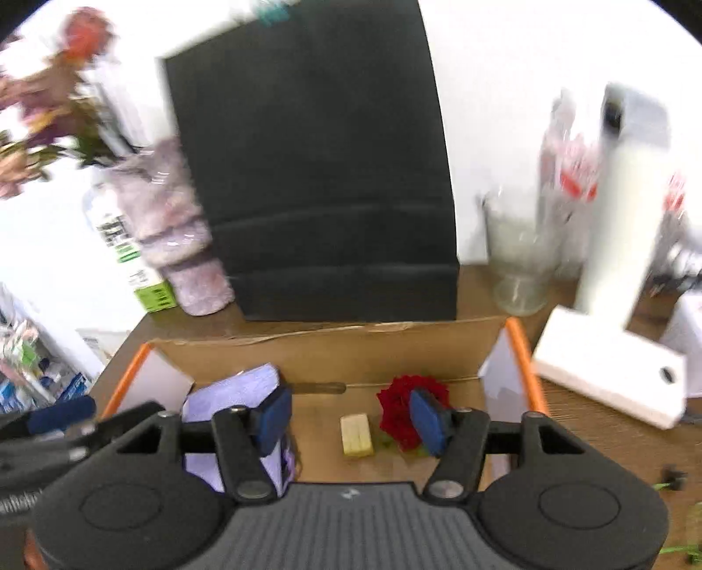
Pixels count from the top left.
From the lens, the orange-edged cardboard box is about 19.0 cm away.
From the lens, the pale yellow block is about 23.2 cm away.
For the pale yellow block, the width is 2.2 cm.
